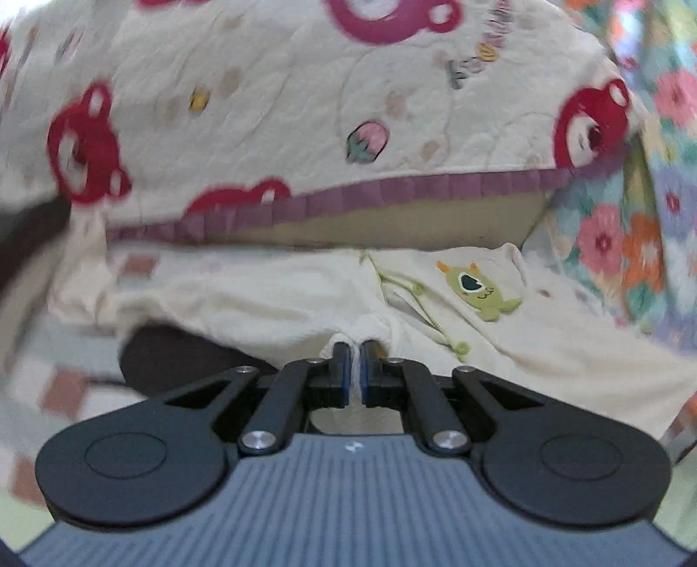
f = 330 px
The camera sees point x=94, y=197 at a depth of 45.8 centimeters.
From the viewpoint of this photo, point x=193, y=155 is 47.1 centimeters away.
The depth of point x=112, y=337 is 35.6 centimeters.
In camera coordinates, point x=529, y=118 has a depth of 51.2 centimeters.
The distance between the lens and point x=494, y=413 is 7.1 centimeters.
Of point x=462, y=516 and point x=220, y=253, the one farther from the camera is point x=220, y=253.
